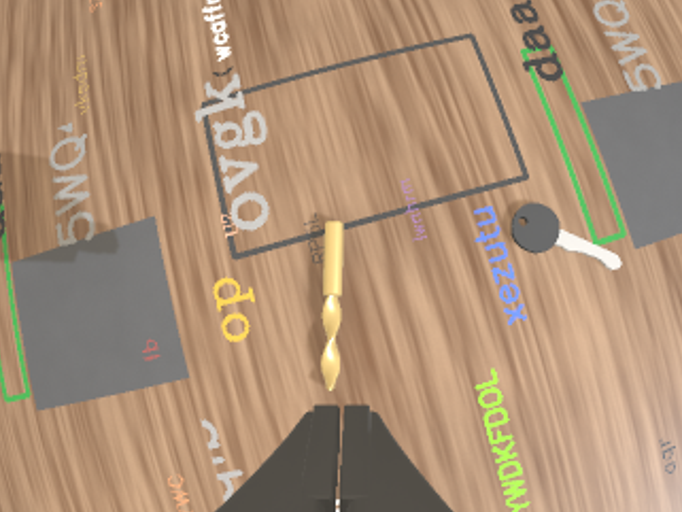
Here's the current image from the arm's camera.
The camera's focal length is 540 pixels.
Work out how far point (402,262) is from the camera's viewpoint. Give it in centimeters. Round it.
22
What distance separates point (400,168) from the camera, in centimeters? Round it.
23
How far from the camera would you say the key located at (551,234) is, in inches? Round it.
8
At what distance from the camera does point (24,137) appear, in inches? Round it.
9
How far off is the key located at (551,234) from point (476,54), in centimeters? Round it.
9
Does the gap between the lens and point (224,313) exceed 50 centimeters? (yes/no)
No.
